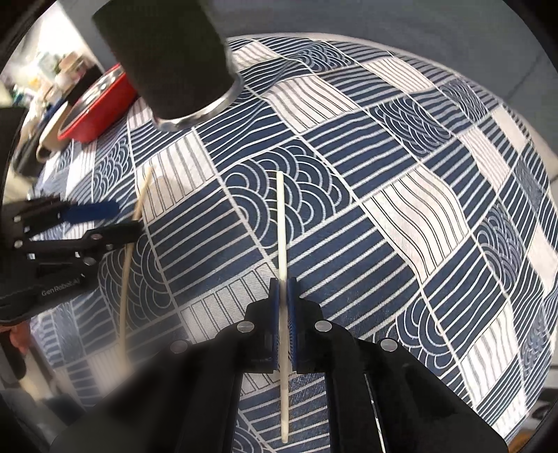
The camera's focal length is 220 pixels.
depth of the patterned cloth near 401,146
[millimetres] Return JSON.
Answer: {"value_mm": 153}
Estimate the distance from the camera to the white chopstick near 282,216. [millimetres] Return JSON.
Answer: {"value_mm": 145}
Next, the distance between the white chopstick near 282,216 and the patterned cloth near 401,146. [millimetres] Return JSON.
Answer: {"value_mm": 122}
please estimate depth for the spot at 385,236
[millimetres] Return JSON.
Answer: {"value_mm": 133}
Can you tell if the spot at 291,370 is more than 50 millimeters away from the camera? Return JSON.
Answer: {"value": true}
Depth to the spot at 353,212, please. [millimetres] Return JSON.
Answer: {"value_mm": 141}
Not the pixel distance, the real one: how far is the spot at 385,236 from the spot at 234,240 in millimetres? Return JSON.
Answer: {"value_mm": 103}
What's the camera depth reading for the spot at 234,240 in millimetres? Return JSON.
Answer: {"value_mm": 144}
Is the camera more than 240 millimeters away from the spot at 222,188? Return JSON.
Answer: {"value": false}
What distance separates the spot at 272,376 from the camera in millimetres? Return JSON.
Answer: {"value_mm": 114}
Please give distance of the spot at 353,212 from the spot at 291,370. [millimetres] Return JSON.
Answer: {"value_mm": 111}
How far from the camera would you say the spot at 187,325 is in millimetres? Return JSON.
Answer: {"value_mm": 129}
